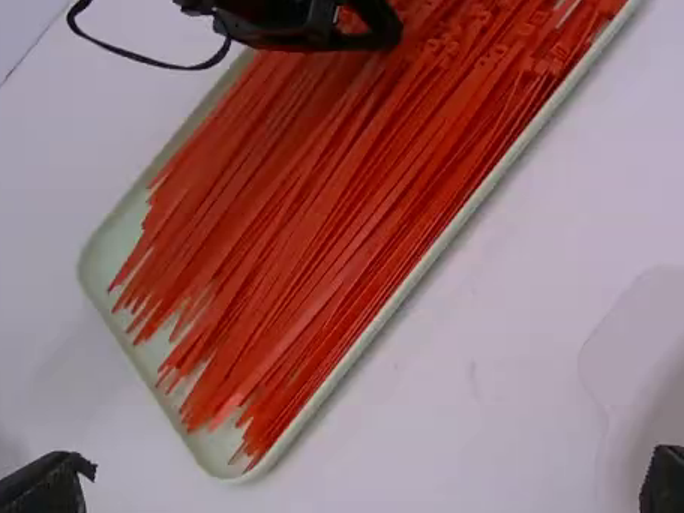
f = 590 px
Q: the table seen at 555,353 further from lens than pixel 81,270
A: No
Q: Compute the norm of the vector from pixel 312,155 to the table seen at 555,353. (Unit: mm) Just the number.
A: 201
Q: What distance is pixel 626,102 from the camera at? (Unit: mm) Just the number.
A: 298
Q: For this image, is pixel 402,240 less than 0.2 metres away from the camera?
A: No
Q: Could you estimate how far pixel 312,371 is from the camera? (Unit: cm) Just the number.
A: 31.6
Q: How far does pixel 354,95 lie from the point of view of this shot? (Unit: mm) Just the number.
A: 388
